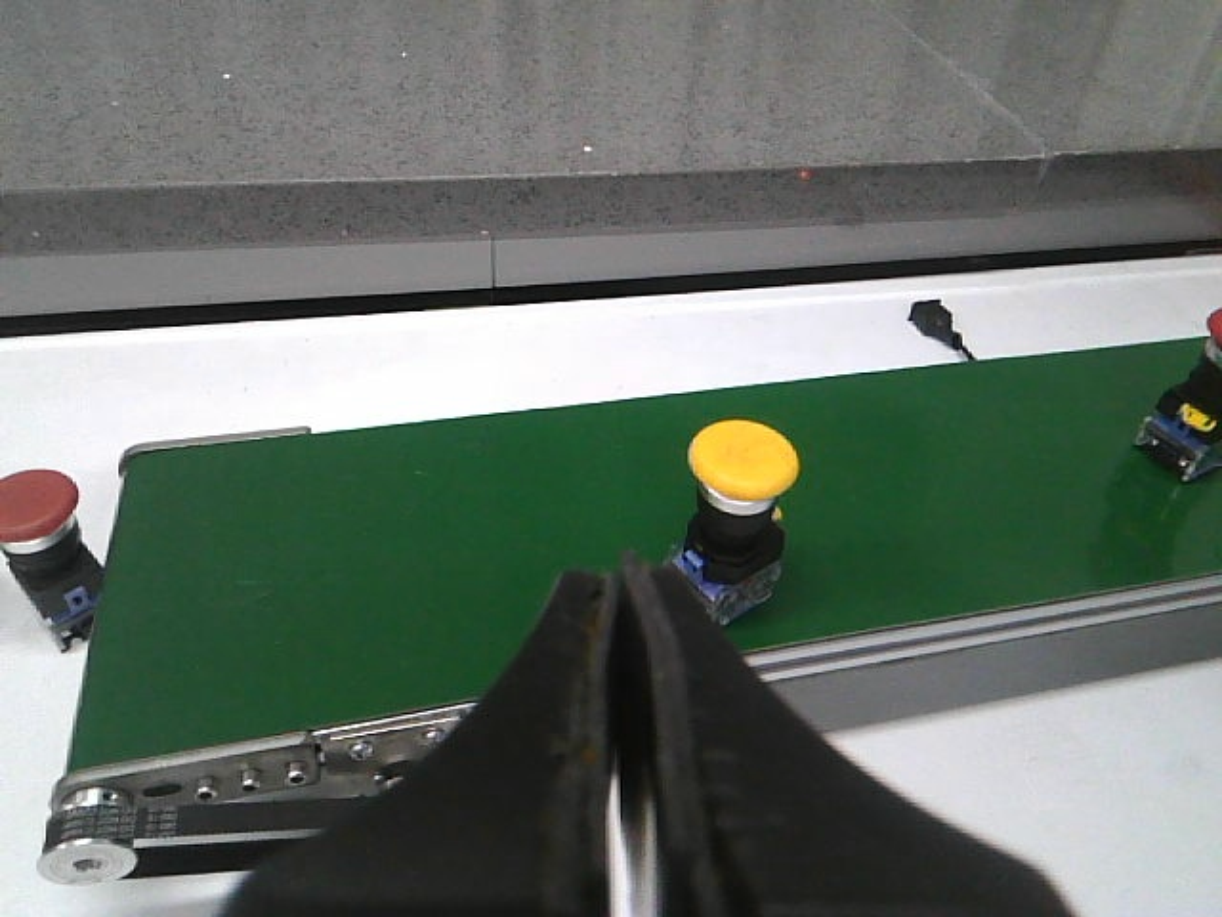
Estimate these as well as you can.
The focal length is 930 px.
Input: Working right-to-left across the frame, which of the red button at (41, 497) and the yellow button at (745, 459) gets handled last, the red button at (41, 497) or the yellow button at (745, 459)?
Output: the red button
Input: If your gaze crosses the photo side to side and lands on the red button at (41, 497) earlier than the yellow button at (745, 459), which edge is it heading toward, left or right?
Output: right
